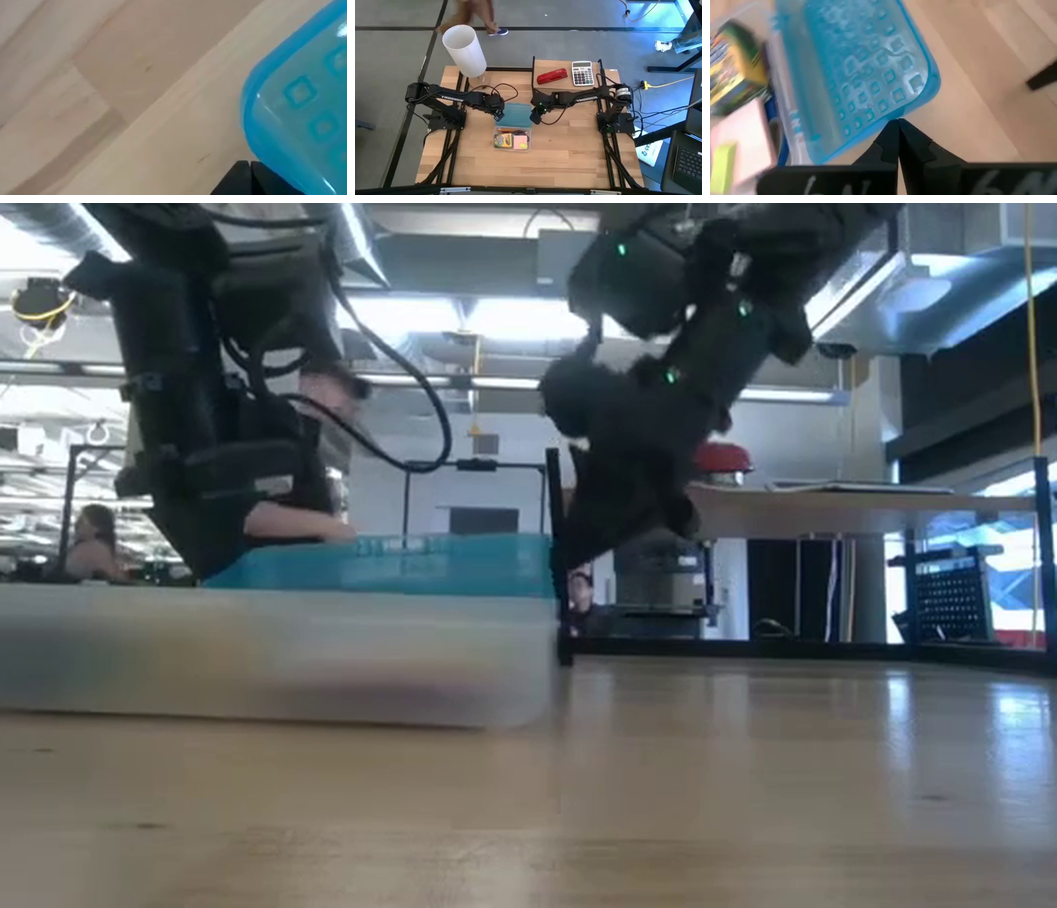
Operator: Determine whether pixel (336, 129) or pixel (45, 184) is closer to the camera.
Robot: pixel (336, 129)
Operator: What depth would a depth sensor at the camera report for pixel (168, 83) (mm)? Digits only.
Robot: 154
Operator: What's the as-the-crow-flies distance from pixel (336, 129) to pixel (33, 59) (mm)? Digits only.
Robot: 154
